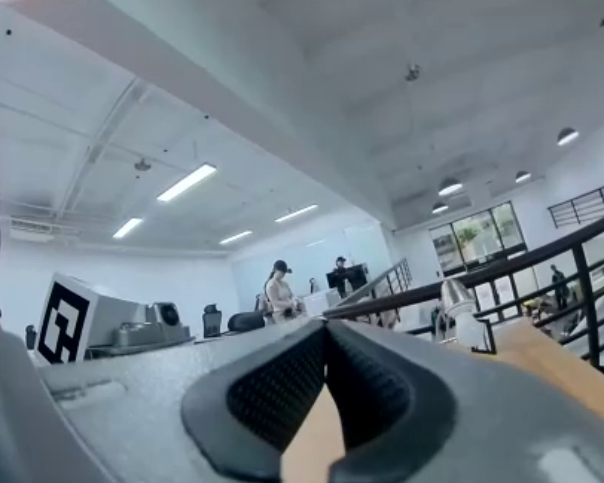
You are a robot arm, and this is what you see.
estimated depth of the surface at 203,127 = 2.86 meters
sensor-to-surface at 345,28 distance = 1.71 meters
the surface at 290,112 depth (from camera) = 1.46 meters
spatial distance the surface at 203,127 to the surface at 156,167 = 1.33 meters
the surface at 249,8 distance from lens = 1.17 meters
sensor-to-surface at 464,113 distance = 3.32 meters
the surface at 249,8 ↔ the surface at 521,278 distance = 9.49 meters
the surface at 156,167 camera depth = 3.49 meters
